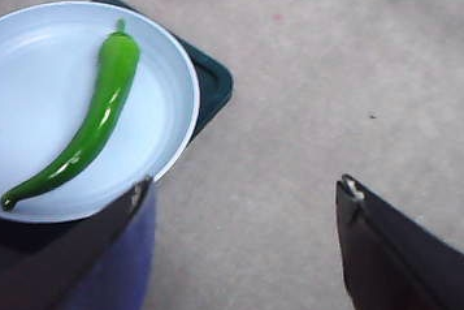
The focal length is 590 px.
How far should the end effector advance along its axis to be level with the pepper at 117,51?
Approx. 13.7 inches.
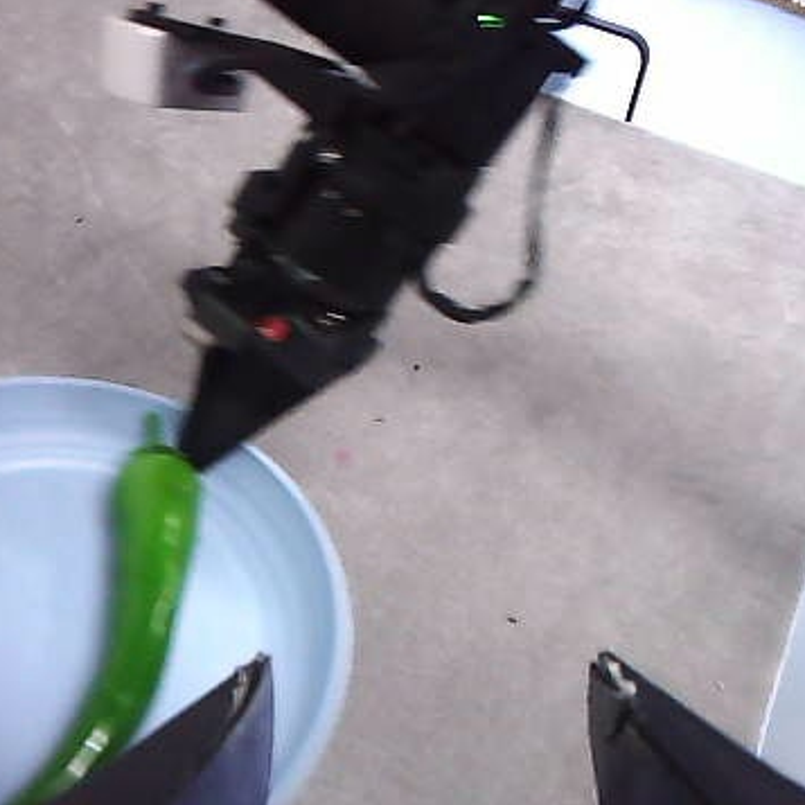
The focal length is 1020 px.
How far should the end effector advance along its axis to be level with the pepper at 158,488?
Approx. 8.4 inches.
